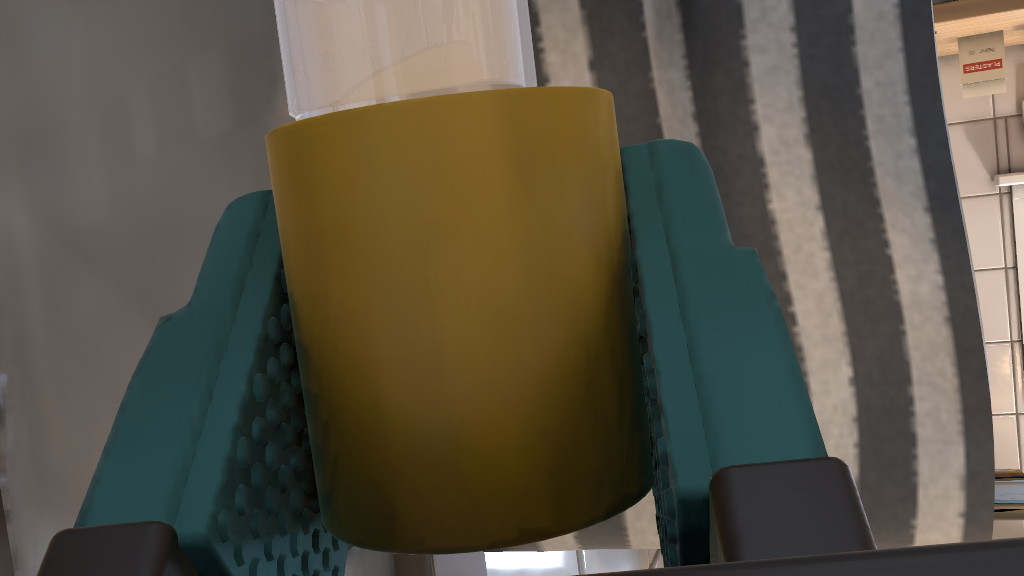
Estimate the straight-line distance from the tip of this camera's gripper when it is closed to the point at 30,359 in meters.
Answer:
0.076

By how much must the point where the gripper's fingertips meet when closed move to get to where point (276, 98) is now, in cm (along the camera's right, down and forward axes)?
(-5.2, -4.3, 9.2)

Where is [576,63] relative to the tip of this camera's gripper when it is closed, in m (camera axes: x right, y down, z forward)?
(0.020, -0.053, 0.099)

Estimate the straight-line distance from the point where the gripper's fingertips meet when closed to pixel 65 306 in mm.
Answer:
75

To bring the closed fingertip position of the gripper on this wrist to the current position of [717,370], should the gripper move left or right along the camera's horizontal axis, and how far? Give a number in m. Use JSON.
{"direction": "right", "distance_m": 0.023}

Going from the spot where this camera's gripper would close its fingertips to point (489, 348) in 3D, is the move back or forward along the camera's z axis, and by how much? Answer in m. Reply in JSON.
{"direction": "back", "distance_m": 0.038}

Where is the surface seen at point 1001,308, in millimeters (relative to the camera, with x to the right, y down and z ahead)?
(990, 41, 1895)

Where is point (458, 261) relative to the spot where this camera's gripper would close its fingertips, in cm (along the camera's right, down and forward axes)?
(-0.1, -0.1, -3.9)

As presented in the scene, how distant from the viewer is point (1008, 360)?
74.86 inches

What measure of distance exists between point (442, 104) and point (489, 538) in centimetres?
4.4

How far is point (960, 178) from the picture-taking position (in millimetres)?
1891

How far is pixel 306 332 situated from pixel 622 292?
3.5cm

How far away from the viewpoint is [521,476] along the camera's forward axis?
95 mm

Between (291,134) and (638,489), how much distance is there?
0.053 m

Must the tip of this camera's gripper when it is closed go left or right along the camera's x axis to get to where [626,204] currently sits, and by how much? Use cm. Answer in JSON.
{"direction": "right", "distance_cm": 1.8}

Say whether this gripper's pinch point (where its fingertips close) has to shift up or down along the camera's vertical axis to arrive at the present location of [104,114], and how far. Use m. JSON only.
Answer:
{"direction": "up", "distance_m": 0.029}

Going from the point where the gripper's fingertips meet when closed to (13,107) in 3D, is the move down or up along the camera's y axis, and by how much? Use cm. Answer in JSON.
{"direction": "up", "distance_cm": 2.7}

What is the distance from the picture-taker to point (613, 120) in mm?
106

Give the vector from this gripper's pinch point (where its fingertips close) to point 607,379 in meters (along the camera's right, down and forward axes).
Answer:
(0.014, 0.012, -0.032)

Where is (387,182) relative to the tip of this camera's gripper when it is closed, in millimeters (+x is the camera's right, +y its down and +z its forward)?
(-8, -8, -39)
